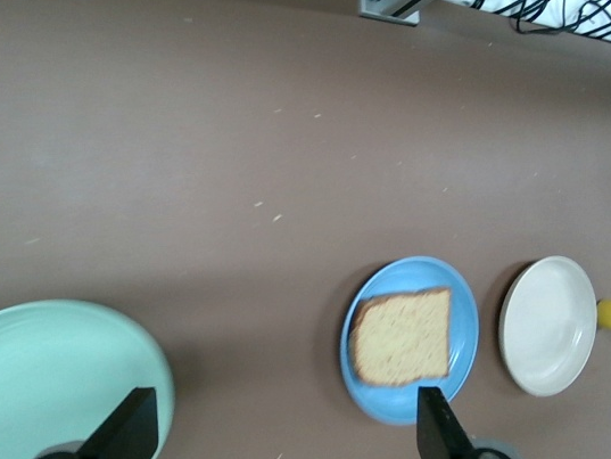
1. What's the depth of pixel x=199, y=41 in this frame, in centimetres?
approx. 44 cm
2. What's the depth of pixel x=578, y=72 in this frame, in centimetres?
approx. 67 cm
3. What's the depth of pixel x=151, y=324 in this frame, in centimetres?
approx. 43 cm
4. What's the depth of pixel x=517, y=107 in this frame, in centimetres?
approx. 62 cm
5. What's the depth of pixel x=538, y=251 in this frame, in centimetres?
approx. 65 cm
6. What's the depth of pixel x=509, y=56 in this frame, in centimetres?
approx. 61 cm
